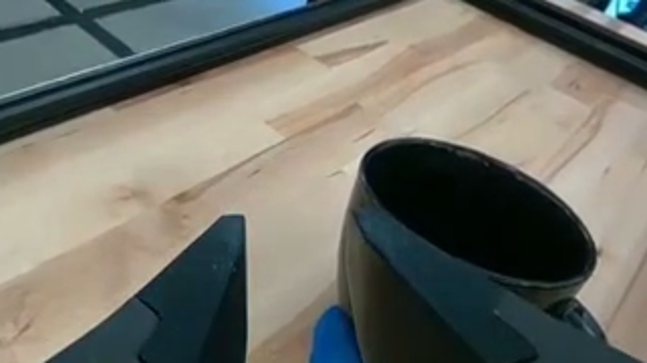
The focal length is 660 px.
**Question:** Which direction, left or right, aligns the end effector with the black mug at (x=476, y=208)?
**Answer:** My answer: right.

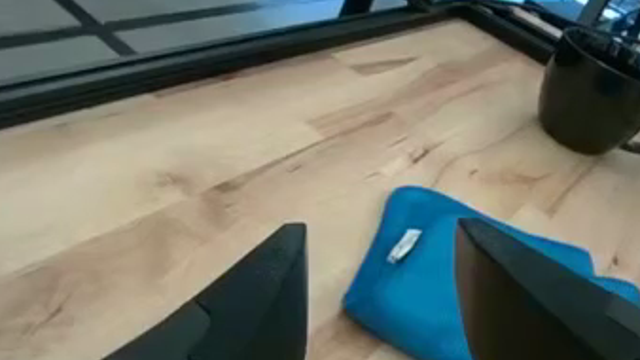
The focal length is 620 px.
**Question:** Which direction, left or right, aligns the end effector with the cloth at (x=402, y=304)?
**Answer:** My answer: right.

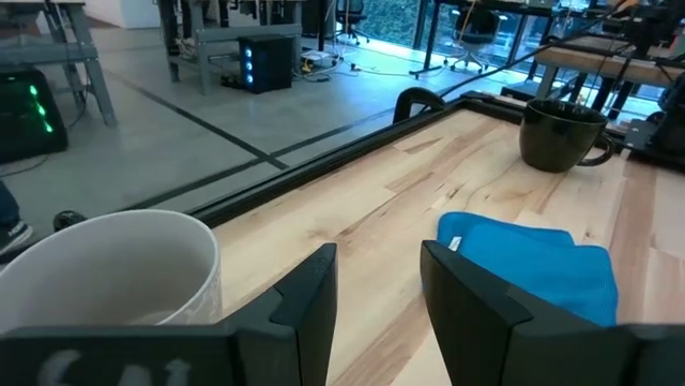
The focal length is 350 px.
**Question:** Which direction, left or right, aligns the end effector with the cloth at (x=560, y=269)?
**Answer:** My answer: right.

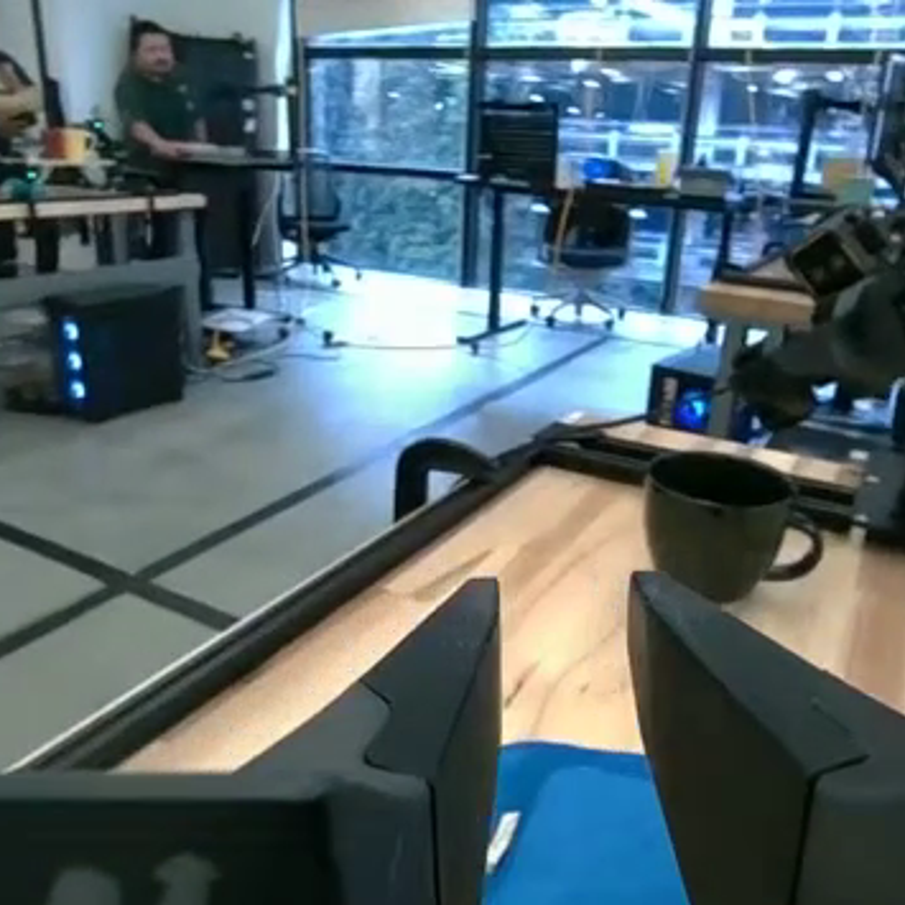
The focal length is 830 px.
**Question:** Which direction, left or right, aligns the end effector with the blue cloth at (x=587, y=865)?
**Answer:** My answer: right.

